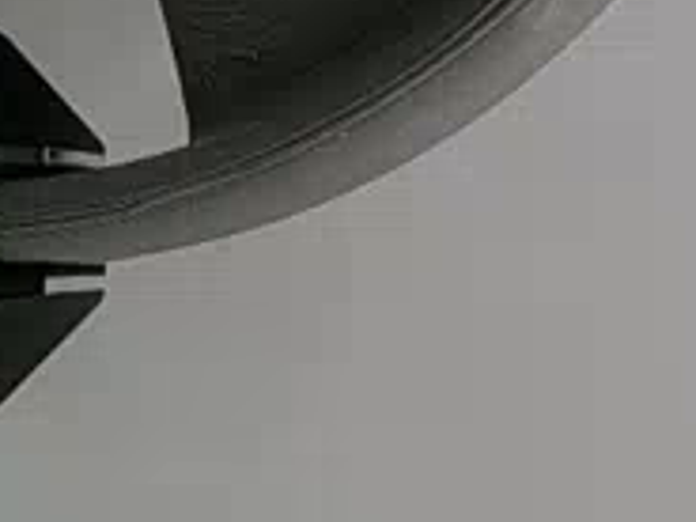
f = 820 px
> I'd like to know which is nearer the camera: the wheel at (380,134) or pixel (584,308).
Looks like the wheel at (380,134).
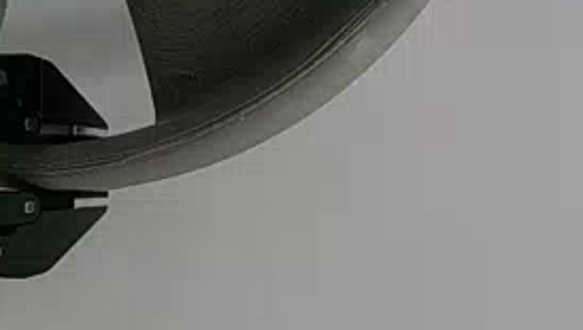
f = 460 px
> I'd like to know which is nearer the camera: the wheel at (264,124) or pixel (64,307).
Looks like the wheel at (264,124).
